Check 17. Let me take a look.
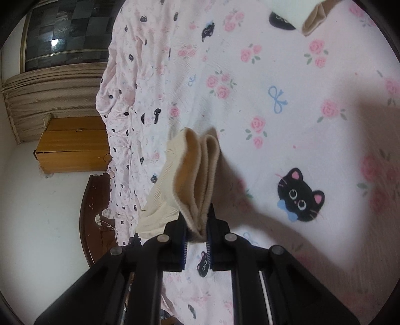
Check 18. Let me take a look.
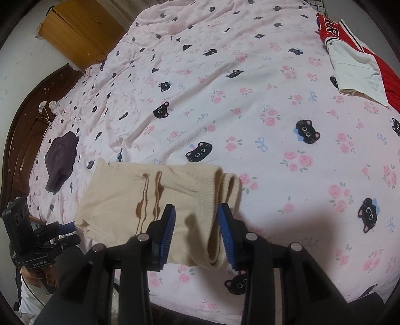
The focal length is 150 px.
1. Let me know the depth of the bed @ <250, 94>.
19.3 cm
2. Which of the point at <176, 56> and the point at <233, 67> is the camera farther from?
the point at <176, 56>
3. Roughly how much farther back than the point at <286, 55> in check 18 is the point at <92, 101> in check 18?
45.2 cm
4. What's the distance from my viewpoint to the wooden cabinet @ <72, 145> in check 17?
131.2 cm
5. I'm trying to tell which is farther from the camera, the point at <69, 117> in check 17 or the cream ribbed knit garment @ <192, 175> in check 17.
the point at <69, 117> in check 17
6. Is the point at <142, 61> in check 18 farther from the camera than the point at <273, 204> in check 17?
yes
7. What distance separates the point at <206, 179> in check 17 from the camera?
12.1 cm
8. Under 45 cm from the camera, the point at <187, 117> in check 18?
yes
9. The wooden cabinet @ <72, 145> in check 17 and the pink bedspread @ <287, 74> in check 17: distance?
192.2 cm
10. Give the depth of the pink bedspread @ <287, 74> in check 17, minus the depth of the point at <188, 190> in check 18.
-9.4 cm
